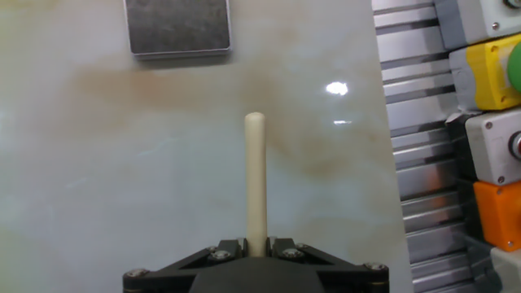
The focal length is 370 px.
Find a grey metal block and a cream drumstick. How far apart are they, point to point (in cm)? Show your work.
Grey metal block: at (177, 29), depth ≈ 37.2 cm
Cream drumstick: at (254, 183), depth ≈ 15.9 cm
Gap in the image plane ≈ 15.6 cm
Depth gap = 37.2 − 15.9 = 21.3 cm
Distance = √(gap in the image plane² + depth gap²) = √(15.6² + 21.3²) = 26.4 cm
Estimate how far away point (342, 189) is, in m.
0.425
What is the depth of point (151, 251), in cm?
39.8
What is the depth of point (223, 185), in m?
0.405
